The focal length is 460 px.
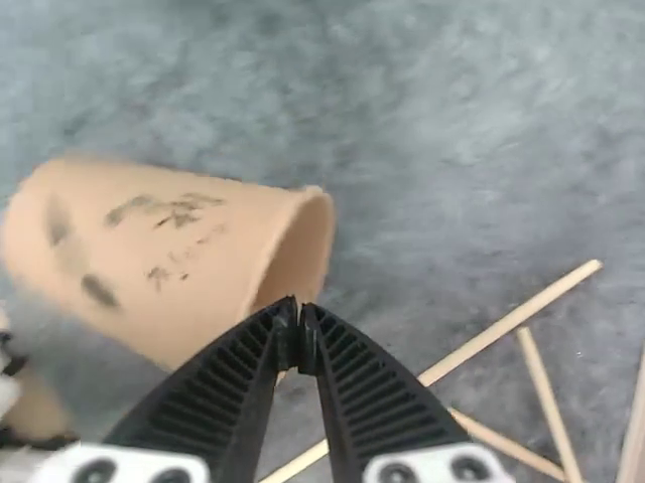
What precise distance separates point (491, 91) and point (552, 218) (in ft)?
0.20

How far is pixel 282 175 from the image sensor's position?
18.9 centimetres

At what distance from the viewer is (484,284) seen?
0.20 m

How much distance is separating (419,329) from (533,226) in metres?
0.07

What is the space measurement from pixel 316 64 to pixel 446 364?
139mm

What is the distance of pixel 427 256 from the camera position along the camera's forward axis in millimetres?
195

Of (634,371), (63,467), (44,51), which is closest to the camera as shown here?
(63,467)

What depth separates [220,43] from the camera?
18.1cm

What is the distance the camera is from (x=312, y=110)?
7.32 inches

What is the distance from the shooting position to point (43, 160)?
18.6cm

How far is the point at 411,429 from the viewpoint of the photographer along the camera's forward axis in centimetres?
8.4

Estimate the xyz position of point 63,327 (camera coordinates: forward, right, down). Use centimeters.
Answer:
(19.7, -10.8, 3.9)

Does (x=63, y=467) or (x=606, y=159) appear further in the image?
(x=606, y=159)

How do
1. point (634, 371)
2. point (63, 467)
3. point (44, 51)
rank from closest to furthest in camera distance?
point (63, 467) < point (44, 51) < point (634, 371)

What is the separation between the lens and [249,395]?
0.300 ft

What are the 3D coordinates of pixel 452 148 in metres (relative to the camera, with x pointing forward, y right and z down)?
(0.190, 0.056, -0.036)

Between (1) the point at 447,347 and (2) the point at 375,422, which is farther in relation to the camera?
(1) the point at 447,347

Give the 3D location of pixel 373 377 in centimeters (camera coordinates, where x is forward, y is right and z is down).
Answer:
(9.6, 1.2, 3.0)

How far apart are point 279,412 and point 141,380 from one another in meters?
0.06

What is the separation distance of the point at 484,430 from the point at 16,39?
0.837ft

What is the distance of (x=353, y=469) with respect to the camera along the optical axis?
7.6 cm

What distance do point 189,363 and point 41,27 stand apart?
15.7 centimetres

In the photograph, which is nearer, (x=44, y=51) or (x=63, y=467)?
(x=63, y=467)
